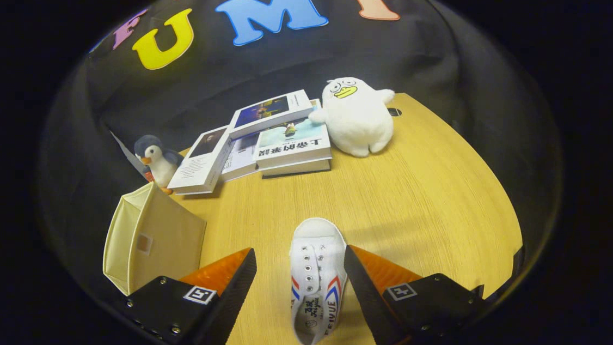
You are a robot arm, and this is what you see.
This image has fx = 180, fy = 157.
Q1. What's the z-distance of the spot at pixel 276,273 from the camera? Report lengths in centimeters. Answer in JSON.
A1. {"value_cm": 25.0}

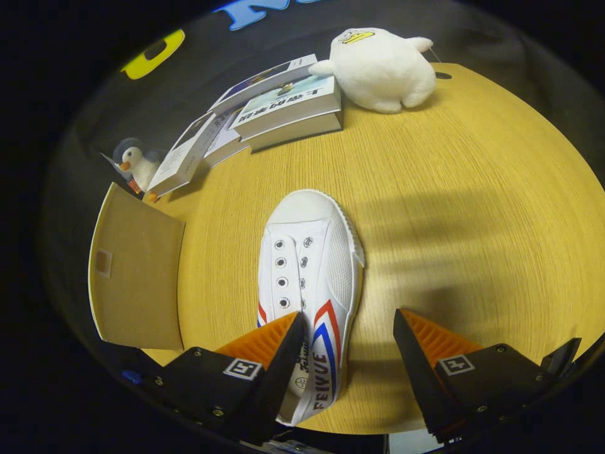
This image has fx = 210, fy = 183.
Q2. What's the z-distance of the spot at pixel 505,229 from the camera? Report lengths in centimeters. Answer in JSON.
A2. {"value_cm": 12.1}

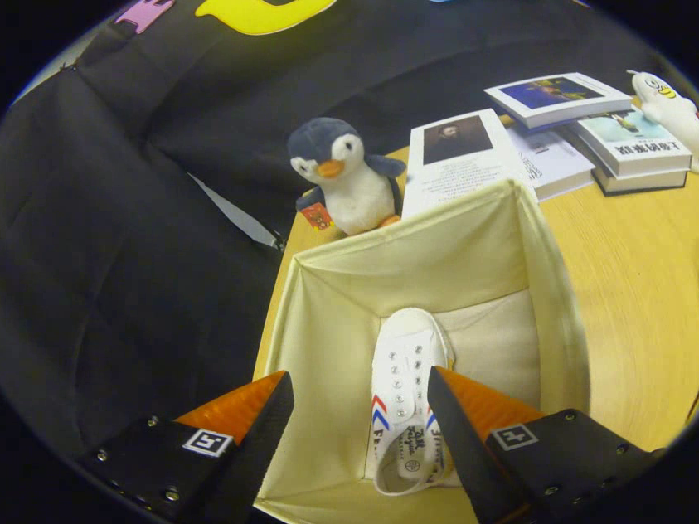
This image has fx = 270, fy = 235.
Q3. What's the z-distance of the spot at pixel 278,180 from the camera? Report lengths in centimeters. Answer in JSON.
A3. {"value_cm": 82.4}

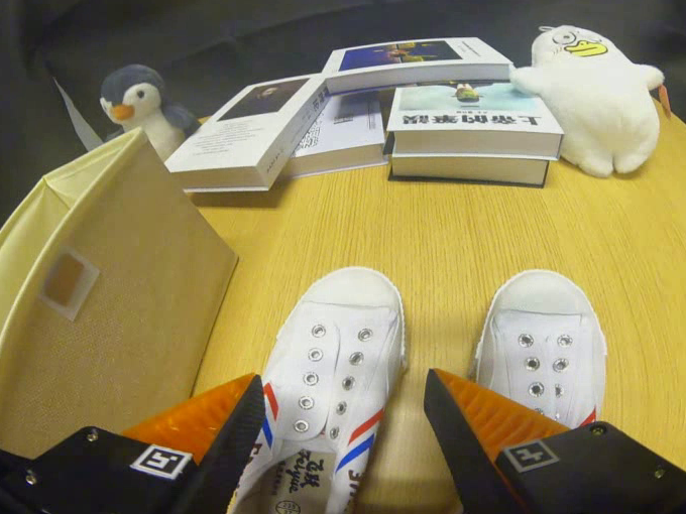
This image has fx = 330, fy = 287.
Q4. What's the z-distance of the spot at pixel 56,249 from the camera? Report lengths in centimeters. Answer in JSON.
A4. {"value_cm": 13.5}

